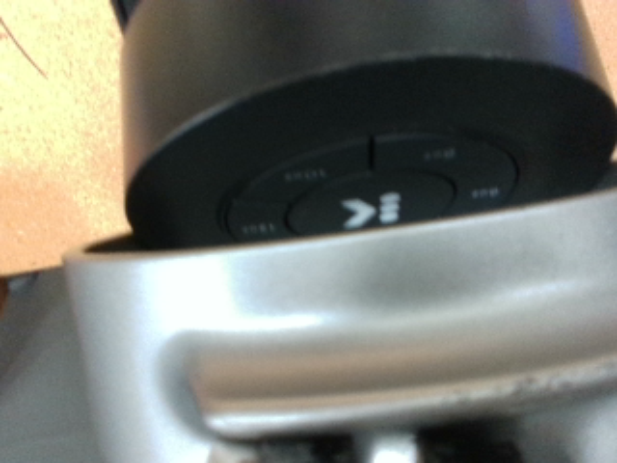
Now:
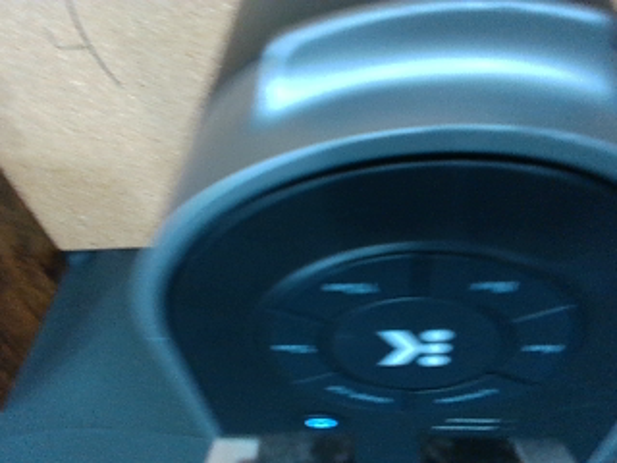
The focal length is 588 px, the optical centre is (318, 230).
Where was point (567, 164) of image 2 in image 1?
out of view
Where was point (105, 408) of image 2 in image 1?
[59, 413]
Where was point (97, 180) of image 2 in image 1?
[31, 187]
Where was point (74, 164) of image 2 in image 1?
[5, 172]
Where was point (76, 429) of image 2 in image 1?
[30, 438]
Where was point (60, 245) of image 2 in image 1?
[1, 270]
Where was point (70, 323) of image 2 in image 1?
[15, 342]
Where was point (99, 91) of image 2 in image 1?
[24, 85]
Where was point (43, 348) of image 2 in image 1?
out of view
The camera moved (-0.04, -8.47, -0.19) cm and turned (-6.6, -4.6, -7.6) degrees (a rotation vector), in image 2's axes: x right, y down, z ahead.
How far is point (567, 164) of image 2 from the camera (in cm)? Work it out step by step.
Same point in image 1: out of view, so can't triangulate
Depth ≈ 8.8 cm
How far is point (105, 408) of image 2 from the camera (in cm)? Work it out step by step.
Same point in image 1: (59, 413)
Lens distortion: small
Without the rotation = (59, 413) rotated by (6.6, 4.6, 7.6) degrees = (103, 306)
Disparity in y = 306 − 408 = -102 px
Pixels from centre = 306 − 230 = 76 px
Depth = (focal length × move down − pixels from centre × move ahead) ÷ disparity = (588 × (-8.47) − 76 × (-0.19)) ÷ (-102) = (-4980.36 − (-14.44)) ÷ (-102) = -4965.92 ÷ (-102) = 48.7 cm
